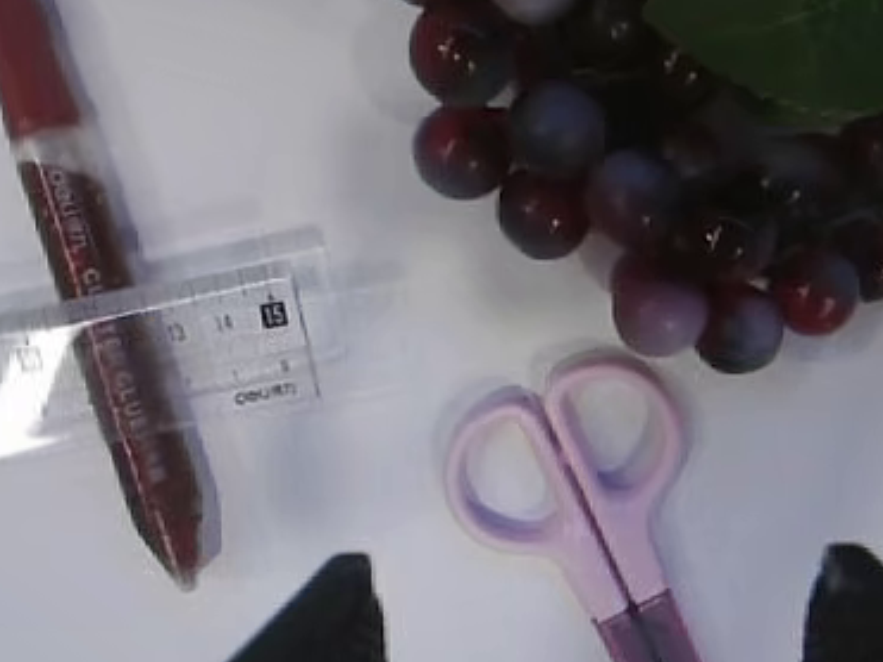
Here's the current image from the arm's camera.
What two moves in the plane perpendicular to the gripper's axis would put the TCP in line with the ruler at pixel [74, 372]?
10.2 cm to the left, 3.2 cm down.
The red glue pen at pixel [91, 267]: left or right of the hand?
Left.
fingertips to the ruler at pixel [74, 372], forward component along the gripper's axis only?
About 11.7 cm.
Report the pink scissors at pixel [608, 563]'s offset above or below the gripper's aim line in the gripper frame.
7.9 cm down.
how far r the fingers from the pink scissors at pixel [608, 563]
About 13.9 cm.
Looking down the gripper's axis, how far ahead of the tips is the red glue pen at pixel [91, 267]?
About 12.4 cm.
